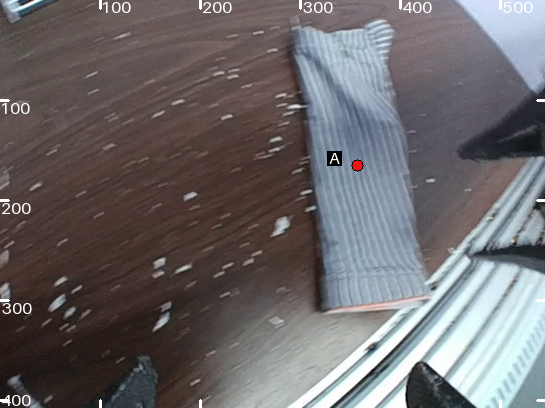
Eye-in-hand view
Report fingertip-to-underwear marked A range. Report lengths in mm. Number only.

221

